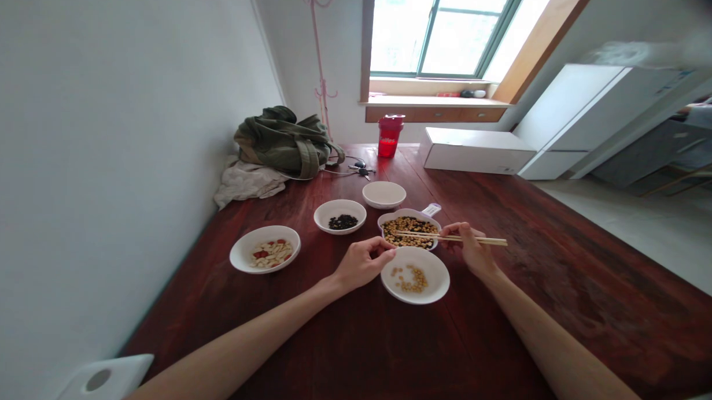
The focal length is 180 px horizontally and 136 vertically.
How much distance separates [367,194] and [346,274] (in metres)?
0.258

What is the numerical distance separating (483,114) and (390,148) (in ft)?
6.106

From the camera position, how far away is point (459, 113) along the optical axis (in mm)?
1802

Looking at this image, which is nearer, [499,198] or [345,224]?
[345,224]

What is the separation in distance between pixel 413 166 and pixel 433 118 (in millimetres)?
1589

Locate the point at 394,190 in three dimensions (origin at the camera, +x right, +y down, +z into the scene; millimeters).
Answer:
(104, -34, 491)

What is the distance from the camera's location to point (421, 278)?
1.141ft

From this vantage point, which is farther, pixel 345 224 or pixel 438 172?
pixel 438 172

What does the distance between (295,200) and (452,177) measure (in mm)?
556

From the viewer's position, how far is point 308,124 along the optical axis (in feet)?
2.205

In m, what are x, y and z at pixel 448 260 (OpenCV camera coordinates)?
(0.190, 0.165, 0.370)

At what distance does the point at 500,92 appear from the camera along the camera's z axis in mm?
1813

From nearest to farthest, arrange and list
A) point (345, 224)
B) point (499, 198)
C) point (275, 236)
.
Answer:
point (275, 236) < point (345, 224) < point (499, 198)

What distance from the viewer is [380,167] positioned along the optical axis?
70.8 cm

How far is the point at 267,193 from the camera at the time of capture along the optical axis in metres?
0.552

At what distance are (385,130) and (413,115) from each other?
150.1 cm

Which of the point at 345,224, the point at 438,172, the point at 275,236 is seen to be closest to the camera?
the point at 275,236

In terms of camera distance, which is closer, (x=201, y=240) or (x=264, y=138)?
(x=201, y=240)

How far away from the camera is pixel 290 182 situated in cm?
61.1

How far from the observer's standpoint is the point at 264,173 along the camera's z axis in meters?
0.541

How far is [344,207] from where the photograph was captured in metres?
0.470

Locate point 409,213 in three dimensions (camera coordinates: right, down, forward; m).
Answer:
(0.137, 0.045, 0.458)

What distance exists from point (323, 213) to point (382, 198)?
0.155 metres
